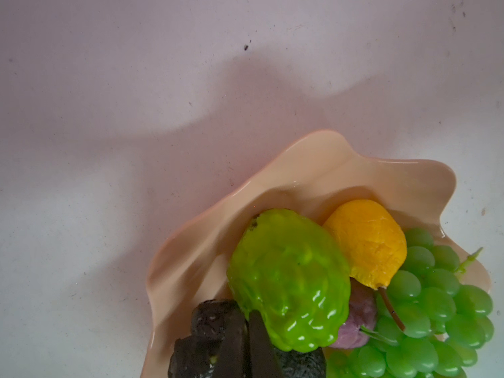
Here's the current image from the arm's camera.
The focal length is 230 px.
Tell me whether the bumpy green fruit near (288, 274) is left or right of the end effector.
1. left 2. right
2
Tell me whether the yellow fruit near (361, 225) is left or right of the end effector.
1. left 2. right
2
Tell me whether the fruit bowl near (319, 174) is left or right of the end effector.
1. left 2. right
2
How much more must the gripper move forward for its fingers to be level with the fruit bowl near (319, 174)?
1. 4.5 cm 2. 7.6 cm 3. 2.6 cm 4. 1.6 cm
2
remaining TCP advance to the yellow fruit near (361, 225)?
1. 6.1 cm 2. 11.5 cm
1
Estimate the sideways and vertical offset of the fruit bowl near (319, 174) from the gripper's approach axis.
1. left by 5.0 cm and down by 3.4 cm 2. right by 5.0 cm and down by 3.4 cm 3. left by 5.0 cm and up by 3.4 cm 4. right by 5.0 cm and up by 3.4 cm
4
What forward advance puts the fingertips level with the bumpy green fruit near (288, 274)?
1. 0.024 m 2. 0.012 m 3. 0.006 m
1
